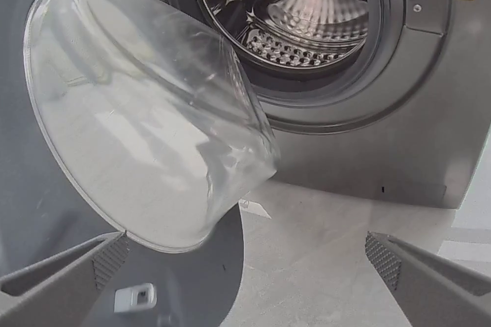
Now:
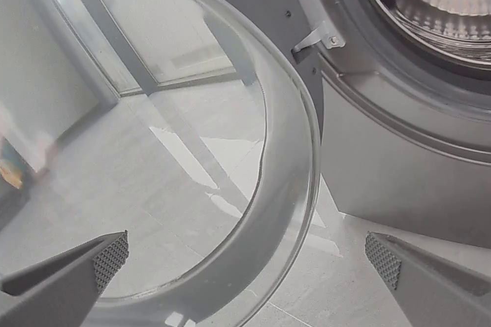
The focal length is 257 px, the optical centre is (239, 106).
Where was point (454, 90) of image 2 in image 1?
[256, 87]
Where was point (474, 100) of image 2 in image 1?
[268, 93]
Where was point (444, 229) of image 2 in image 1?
[295, 176]
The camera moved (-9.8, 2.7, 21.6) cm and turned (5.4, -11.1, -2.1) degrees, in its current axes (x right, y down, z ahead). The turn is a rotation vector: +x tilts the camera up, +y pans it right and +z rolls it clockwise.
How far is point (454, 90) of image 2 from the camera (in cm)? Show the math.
Same point in image 1: (256, 87)
Lens distortion: too large to triangulate
Estimated depth ≈ 20.7 cm
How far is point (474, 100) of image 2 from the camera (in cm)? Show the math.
Same point in image 1: (268, 93)
Lens distortion: too large to triangulate
Estimated depth ≈ 19.5 cm
